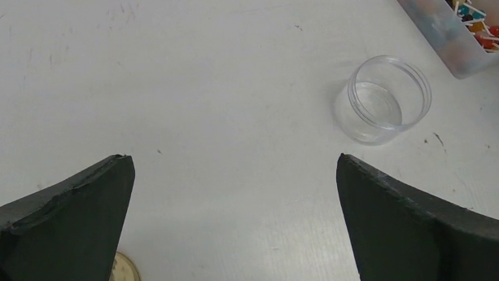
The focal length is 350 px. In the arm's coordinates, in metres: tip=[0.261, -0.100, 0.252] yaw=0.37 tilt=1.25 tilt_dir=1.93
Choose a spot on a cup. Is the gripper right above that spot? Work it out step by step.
Cup: at (382, 107)
Where the gripper would land: (228, 221)
Offset right in the picture ≈ 0.182 m
Offset up in the picture ≈ 0.131 m
Picture right, in the arm's axes = (cos(yaw), sin(yaw)) = (cos(0.37), sin(0.37)) = (0.932, 0.362)
Picture up, in the arm's axes = (-sin(yaw), cos(yaw)) = (-0.362, 0.932)
Move = offset right * picture right + offset up * picture up = 0.182 * (0.932, 0.362) + 0.131 * (-0.362, 0.932) = (0.122, 0.188) m
Goal = tip + move = (0.261, -0.100) + (0.122, 0.188) = (0.383, 0.088) m
Length of the move = sqrt(0.122^2 + 0.188^2) = 0.224 m
Lined up (within 0.02 m)? 0.224 >= 0.02, so no
